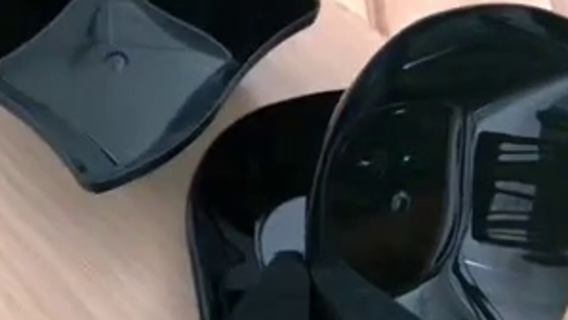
Question: Estimate the distance that separates the spot at pixel (212, 250) and the spot at pixel (488, 50).
A. 7.4 centimetres
B. 12.1 centimetres
Answer: A. 7.4 centimetres

Question: I want the one farther from the camera, the spot at pixel (212, 250) or the spot at pixel (79, 113).
A. the spot at pixel (79, 113)
B. the spot at pixel (212, 250)
Answer: A. the spot at pixel (79, 113)

Question: Using depth, how far is the spot at pixel (96, 178) from the spot at pixel (79, 113)?
A. 6.3 centimetres
B. 3.4 centimetres
C. 1.8 centimetres
Answer: B. 3.4 centimetres

